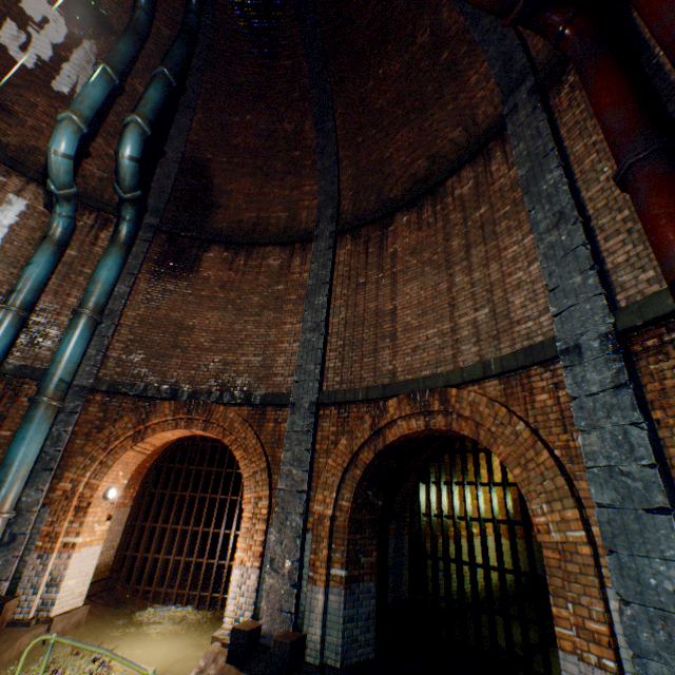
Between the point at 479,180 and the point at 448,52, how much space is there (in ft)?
13.4

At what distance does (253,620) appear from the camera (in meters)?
6.00

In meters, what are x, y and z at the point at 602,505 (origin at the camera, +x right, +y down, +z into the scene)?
(2.76, 1.75, 3.51)

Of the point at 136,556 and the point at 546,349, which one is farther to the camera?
the point at 136,556

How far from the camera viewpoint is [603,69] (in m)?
4.10

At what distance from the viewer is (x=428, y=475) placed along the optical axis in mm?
8516

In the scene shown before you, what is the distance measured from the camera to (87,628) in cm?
701

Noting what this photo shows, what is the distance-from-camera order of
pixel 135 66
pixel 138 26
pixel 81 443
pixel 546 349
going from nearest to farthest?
pixel 546 349 → pixel 81 443 → pixel 138 26 → pixel 135 66

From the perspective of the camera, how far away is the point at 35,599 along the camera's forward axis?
6.27 meters

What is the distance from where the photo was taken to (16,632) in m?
5.78

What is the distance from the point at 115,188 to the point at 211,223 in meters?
2.71

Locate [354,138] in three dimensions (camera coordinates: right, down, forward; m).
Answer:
(0.54, -6.13, 10.41)

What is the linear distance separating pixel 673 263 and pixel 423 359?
396 cm

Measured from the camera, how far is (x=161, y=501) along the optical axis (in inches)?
443

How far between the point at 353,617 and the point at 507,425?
4.26m

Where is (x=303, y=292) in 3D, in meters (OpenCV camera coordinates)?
(-0.94, -1.23, 9.30)

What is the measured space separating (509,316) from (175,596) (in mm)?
10431

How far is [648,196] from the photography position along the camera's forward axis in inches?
129

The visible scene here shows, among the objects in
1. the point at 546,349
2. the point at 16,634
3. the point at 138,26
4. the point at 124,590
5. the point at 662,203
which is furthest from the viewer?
the point at 138,26

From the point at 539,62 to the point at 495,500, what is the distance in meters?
8.70

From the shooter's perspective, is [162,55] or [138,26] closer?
[138,26]

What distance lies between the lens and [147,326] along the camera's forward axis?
29.5ft
